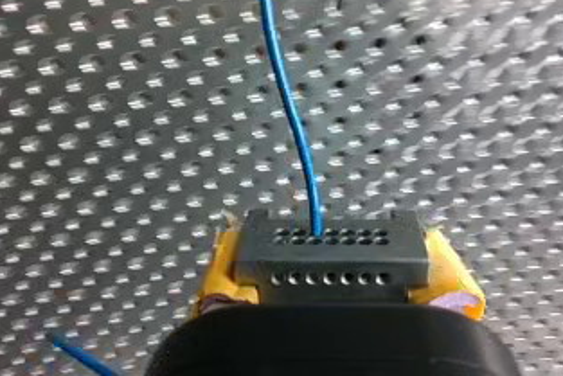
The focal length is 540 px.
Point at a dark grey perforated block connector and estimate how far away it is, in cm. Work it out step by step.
Location: (358, 263)
Edge pixels: (238, 257), (427, 257)
Apparent size = 427 - 238 = 189 px
True size ≈ 4.0 cm
Depth = focal length · true size / apparent size = 540 · 4.0 / 189 = 11.4 cm
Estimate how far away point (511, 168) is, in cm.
30.3
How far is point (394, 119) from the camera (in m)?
0.28
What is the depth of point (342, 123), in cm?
28.8
